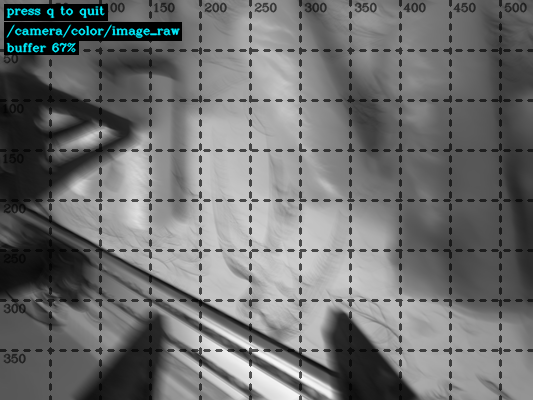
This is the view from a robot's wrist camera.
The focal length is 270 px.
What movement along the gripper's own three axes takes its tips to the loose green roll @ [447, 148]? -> right: 96 mm, up: 42 mm and forward: 59 mm
